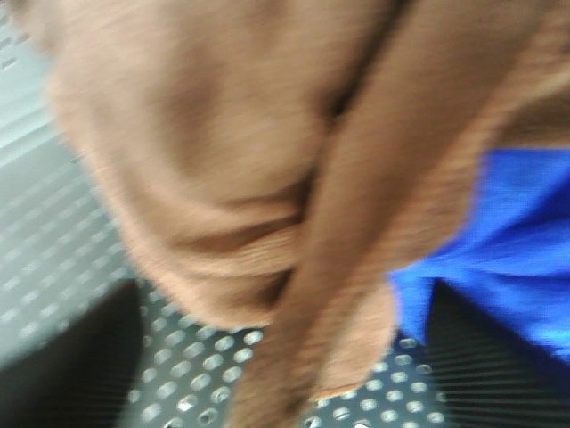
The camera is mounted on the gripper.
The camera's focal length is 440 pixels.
does the surface at (64, 391) sit closer to the lens than the surface at (27, 113) does
Reply YES or NO. YES
Find the depth of the surface at (75, 409). Reply in plain English. It's about 85 millimeters away.
How far back from the lens is the surface at (89, 341)? Reply in plain English. That's 90 millimeters.
